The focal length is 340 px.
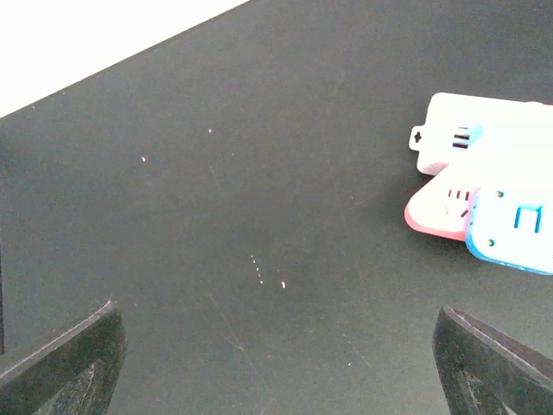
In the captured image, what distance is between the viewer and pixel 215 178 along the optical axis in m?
0.369

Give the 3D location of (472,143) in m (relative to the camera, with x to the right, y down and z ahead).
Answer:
(0.172, -0.059, 0.298)

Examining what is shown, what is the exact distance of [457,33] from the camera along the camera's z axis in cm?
39.7

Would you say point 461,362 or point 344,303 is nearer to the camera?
point 461,362

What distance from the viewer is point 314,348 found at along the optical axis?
0.279m

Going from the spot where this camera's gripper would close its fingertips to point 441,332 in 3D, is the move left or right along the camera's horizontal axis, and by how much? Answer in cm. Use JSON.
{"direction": "right", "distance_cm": 4.4}

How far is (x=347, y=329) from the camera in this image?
28.1 cm

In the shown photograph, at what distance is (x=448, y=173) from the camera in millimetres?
266

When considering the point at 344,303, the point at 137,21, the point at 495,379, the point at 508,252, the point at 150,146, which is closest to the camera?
the point at 495,379

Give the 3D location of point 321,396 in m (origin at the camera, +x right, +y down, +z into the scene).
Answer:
(0.035, 0.146, 0.264)

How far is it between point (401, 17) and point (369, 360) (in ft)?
1.321

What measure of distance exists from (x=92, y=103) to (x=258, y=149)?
26.0cm

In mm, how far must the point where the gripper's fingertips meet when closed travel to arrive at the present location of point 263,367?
209

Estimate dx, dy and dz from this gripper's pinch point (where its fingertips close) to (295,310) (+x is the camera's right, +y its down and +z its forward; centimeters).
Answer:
(1.5, 5.4, 19.9)

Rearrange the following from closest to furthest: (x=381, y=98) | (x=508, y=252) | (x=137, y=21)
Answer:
(x=508, y=252), (x=381, y=98), (x=137, y=21)

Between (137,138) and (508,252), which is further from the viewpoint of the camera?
(137,138)

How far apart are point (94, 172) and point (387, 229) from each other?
339 mm

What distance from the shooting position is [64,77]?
19.75 inches

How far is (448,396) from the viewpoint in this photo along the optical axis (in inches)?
3.43

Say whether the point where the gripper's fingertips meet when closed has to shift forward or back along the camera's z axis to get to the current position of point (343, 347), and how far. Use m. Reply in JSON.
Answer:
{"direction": "forward", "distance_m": 0.180}

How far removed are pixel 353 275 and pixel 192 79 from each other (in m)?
0.323

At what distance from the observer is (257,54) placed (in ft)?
1.451

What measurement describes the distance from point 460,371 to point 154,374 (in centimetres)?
28.0

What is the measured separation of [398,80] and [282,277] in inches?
10.08

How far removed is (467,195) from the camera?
10.11 inches

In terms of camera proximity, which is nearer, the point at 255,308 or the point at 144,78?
the point at 255,308

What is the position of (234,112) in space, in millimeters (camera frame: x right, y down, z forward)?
(-51, -115, 404)
